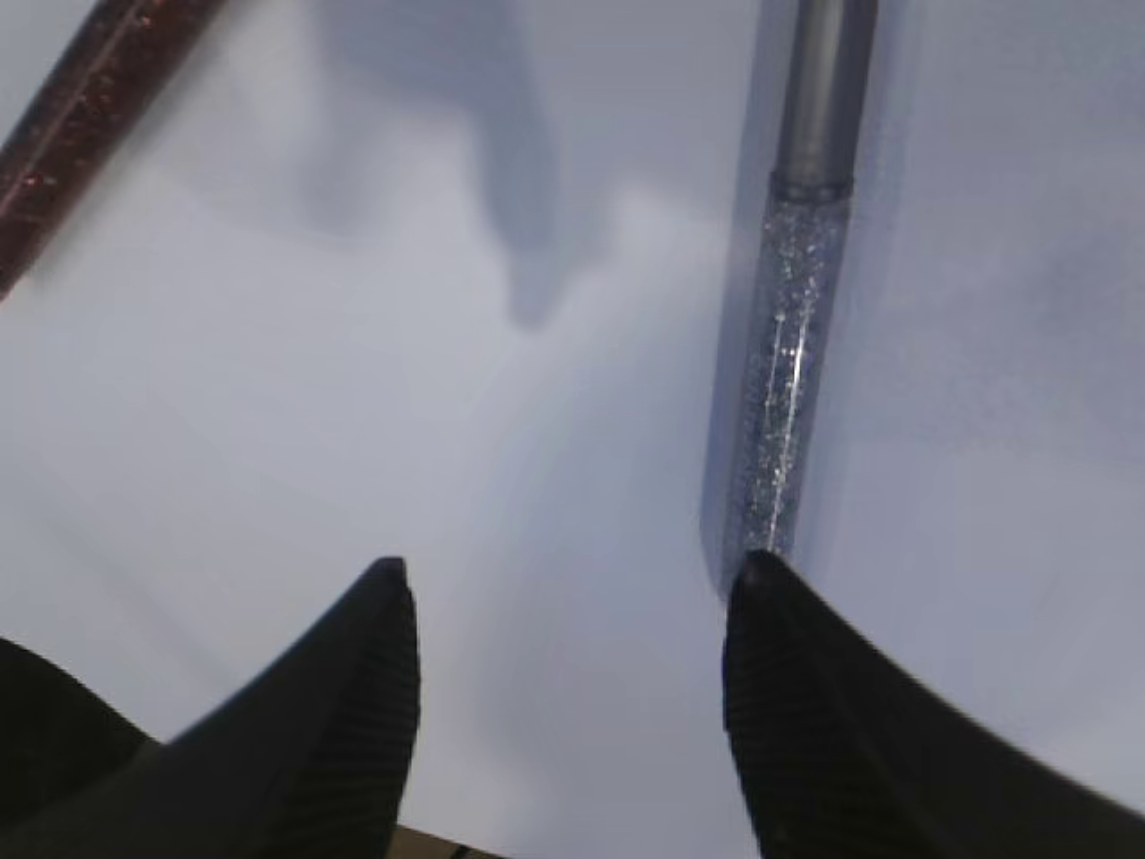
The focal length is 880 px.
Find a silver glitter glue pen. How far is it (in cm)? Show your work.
Location: (805, 228)
Edges: (755, 288), (833, 301)
Apparent span = √((833 − 755)² + (301 − 288)²) = 79 px
True span ≈ 1.4 cm
Distance = focal length × true span ÷ apparent span = 880 × 1.4 ÷ 79 = 15.6 cm
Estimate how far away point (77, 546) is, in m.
0.208
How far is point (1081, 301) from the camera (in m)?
0.161
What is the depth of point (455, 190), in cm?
16.0
